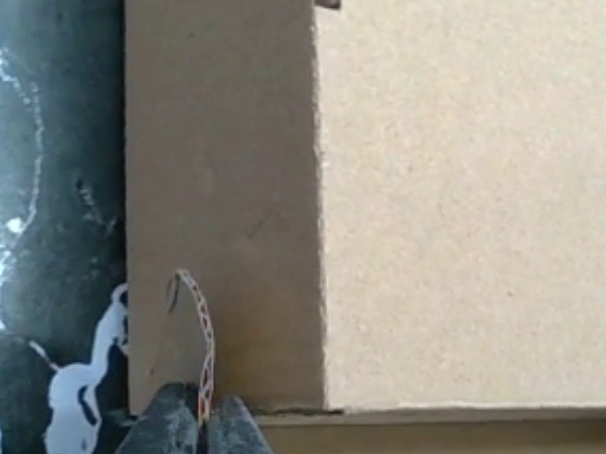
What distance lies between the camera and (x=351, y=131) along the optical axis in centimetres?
13.8

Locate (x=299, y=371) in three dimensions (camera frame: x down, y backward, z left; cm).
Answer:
(2.1, -13.2, 0.1)

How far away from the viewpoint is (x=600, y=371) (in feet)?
0.52

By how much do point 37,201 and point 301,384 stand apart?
0.240 feet

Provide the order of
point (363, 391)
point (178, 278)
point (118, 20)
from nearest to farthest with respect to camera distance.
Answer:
point (363, 391), point (178, 278), point (118, 20)

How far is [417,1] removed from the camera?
0.15m

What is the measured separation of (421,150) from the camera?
144 millimetres

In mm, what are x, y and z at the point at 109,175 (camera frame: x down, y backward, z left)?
(-10, -187, 40)

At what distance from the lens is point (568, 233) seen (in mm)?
159

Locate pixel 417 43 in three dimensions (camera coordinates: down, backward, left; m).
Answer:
(-0.028, -0.148, -0.017)

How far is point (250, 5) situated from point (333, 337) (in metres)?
0.06

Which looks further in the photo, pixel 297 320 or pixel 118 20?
pixel 118 20

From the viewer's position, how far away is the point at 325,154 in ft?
0.44

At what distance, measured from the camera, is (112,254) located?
7.24 inches

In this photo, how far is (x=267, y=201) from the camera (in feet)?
0.47

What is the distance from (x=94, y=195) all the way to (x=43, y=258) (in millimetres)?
18

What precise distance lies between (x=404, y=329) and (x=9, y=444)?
0.256 feet

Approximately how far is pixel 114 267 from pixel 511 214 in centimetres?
7.9

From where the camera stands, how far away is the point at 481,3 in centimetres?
15.7

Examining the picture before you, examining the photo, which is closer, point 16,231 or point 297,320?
point 297,320

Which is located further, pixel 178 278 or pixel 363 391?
pixel 178 278

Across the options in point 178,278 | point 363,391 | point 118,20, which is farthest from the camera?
point 118,20
